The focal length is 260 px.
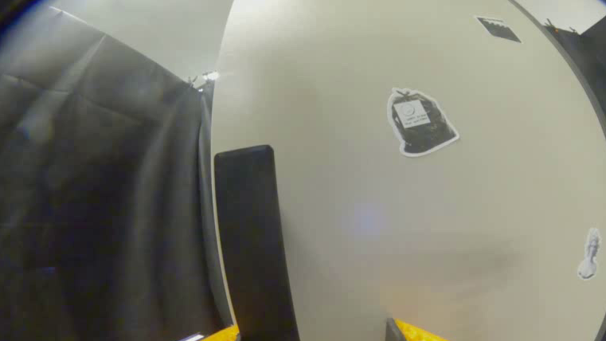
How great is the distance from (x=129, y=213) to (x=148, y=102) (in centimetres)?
42.0

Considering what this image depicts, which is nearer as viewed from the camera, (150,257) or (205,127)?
(150,257)

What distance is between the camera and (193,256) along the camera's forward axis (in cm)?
82.4

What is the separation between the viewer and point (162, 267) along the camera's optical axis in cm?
68.3

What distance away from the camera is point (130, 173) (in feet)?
2.156

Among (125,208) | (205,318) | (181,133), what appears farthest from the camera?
(181,133)

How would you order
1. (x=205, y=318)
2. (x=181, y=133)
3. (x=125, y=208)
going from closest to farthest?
(x=125, y=208) < (x=205, y=318) < (x=181, y=133)

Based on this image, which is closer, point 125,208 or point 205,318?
point 125,208

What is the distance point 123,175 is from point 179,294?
46.5 centimetres

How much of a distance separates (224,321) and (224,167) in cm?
95.2

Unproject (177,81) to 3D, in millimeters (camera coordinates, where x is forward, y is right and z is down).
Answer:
(925, -514, -438)

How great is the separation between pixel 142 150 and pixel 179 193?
22.8cm

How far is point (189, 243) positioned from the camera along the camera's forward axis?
82.9cm

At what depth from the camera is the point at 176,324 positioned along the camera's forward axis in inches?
24.63

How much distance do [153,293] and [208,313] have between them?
257mm

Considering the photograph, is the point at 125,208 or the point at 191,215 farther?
the point at 191,215

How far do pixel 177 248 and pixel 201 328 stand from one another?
1.101 ft

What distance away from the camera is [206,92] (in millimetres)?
1053

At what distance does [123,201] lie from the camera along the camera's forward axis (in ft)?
2.033

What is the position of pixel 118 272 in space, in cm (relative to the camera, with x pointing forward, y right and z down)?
(53.9, -52.9, 27.8)

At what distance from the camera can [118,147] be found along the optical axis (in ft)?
2.016

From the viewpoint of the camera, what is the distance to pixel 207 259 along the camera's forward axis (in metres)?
0.867

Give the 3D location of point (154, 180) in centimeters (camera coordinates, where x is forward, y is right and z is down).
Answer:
(75.5, -48.2, 1.2)
